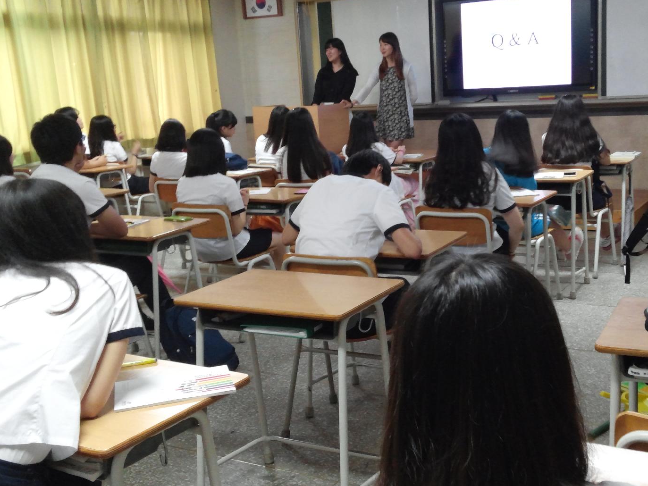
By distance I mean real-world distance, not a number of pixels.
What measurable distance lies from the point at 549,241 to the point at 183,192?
2.35 meters

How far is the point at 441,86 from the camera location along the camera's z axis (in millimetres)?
8269

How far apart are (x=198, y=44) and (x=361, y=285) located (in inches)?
287

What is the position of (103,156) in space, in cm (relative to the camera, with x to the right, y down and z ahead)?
(-204, -81, 701)

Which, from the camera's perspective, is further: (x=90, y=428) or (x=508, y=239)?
(x=508, y=239)

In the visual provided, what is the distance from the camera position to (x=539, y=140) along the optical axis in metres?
7.80

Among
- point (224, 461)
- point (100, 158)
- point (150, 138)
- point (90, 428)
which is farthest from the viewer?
point (150, 138)

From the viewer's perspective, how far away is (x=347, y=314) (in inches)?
86.1

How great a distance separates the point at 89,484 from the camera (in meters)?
1.74

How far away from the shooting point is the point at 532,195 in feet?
14.2

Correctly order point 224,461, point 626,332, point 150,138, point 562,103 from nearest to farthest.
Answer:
point 626,332
point 224,461
point 562,103
point 150,138

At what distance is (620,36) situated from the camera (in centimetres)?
705

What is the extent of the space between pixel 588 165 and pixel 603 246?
2.60 feet

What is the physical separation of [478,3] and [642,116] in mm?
2121

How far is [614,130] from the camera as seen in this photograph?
24.1ft

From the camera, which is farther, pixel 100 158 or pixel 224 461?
pixel 100 158

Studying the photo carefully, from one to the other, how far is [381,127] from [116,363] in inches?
246

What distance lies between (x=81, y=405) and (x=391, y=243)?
1.78m

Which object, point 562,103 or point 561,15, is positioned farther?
point 561,15

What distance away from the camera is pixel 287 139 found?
5257mm

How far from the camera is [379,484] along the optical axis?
934mm

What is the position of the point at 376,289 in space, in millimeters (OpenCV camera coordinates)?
(175, 154, 2413)

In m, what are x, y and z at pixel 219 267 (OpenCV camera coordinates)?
(-0.81, 0.19, 5.81)
